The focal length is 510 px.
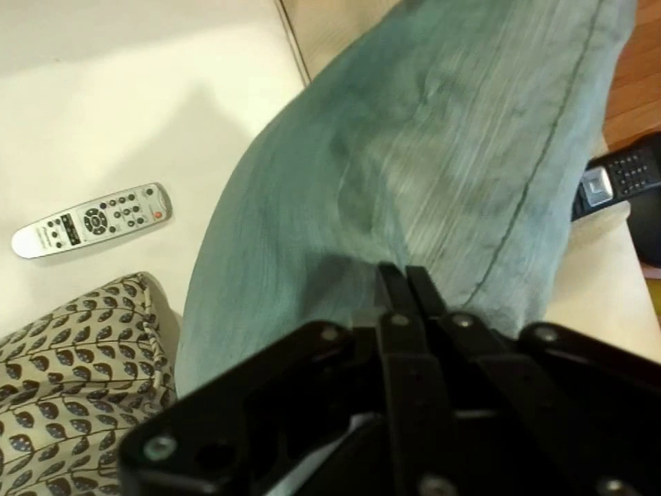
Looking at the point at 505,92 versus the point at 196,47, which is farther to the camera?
the point at 196,47

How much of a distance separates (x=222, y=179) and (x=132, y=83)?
150mm

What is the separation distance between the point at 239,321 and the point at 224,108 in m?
0.486

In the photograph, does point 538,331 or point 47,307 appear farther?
point 47,307

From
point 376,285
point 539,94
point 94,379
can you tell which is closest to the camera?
point 376,285

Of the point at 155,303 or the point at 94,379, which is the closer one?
the point at 94,379

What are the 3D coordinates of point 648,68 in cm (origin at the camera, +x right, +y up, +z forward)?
(81.5, 46.1, 134.1)

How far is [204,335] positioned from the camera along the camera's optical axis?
0.180 m

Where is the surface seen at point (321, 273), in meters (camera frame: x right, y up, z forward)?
(-0.003, -0.009, 0.173)

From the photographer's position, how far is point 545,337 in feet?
0.396

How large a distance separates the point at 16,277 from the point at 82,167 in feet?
0.470

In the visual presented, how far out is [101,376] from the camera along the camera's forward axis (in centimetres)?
46.6

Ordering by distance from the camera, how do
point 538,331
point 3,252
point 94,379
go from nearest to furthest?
1. point 538,331
2. point 94,379
3. point 3,252

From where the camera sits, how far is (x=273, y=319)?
172 mm

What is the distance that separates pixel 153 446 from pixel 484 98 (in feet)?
0.524

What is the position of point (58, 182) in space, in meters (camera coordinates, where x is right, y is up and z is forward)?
(-0.308, 0.075, 0.559)

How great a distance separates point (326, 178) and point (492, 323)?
0.077 metres

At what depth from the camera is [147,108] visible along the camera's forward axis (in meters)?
0.583

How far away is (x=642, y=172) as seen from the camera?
516mm

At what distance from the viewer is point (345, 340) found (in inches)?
4.73

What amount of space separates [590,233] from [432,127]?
393 millimetres

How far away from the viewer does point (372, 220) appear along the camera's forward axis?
0.578 feet

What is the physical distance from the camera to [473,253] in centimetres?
17.1
